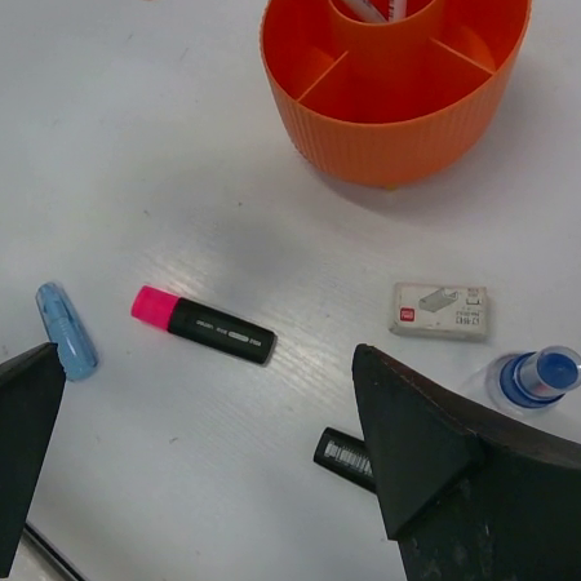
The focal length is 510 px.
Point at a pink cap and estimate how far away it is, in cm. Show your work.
Position in the image: (155, 305)
Endpoints: (147, 323), (159, 291)
Apparent span = sqrt((159 - 147)**2 + (323 - 291)**2) = 34 px
Real span ~ 2.5 cm
Depth = focal length * real span / apparent span = 510 * 2.5 / 34 = 37.5 cm
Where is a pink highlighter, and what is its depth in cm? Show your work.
Position in the image: (178, 315)
Endpoints: (135, 300), (271, 349)
Apparent span = sqrt((271 - 135)**2 + (349 - 300)**2) = 145 px
Real span ~ 10.6 cm
Depth = focal length * real span / apparent span = 510 * 10.6 / 145 = 37.3 cm
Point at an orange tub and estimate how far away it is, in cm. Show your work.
Position in the image: (385, 102)
Endpoints: (395, 22), (395, 185)
Apparent span = 185 - 22 = 163 px
Real span ~ 9.8 cm
Depth = focal length * real span / apparent span = 510 * 9.8 / 163 = 30.7 cm
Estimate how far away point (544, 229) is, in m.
0.320
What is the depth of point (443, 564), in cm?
8.7
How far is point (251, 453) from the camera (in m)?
0.332
